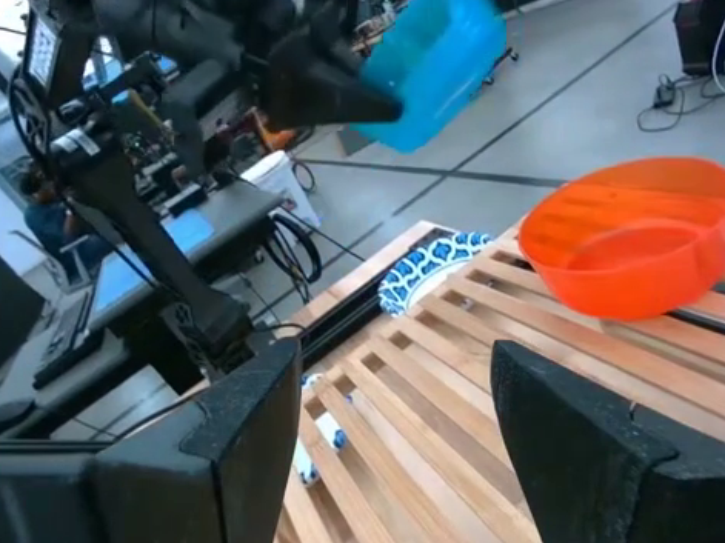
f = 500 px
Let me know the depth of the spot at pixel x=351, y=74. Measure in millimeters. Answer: Around 308 mm
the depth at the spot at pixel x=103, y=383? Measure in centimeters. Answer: Around 97.4 cm
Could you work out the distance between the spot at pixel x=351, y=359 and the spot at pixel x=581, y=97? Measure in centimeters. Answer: Around 371.6 cm
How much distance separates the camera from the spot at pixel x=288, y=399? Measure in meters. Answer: Around 0.094 m
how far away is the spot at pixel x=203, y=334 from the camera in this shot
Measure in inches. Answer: Around 25.4 in
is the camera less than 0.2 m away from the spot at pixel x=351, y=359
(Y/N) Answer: N
